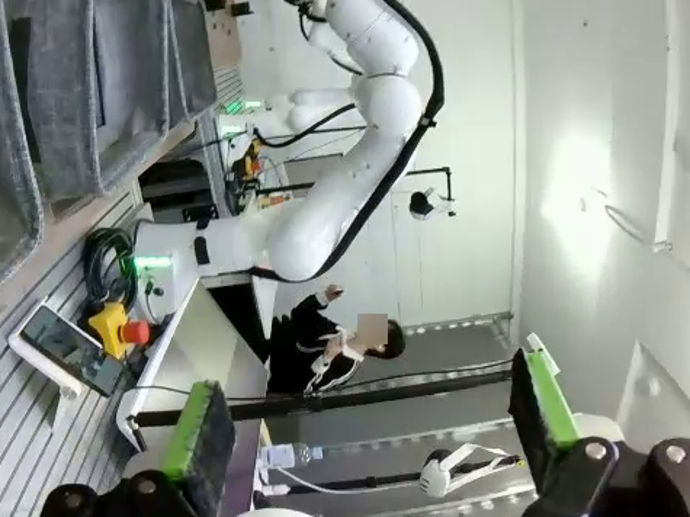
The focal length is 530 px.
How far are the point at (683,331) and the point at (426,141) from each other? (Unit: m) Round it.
2.2

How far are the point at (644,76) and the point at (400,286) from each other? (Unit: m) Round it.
2.5

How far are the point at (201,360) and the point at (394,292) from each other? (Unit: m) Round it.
3.1

